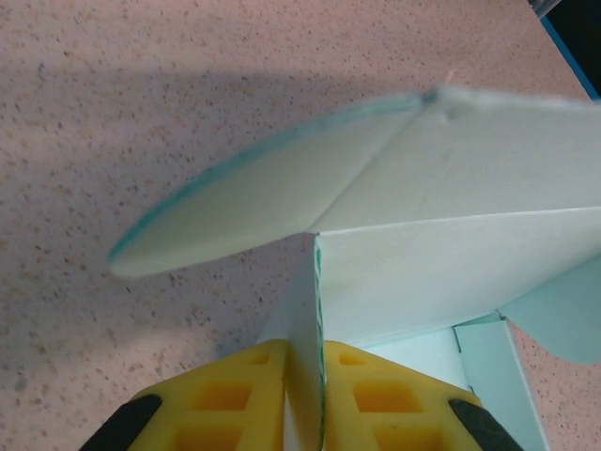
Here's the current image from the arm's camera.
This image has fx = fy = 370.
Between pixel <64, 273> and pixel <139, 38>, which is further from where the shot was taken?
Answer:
pixel <139, 38>
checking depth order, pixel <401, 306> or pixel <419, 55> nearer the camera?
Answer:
pixel <401, 306>
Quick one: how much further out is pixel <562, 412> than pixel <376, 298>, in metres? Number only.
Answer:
0.137
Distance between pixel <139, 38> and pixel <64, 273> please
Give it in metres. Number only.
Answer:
0.165
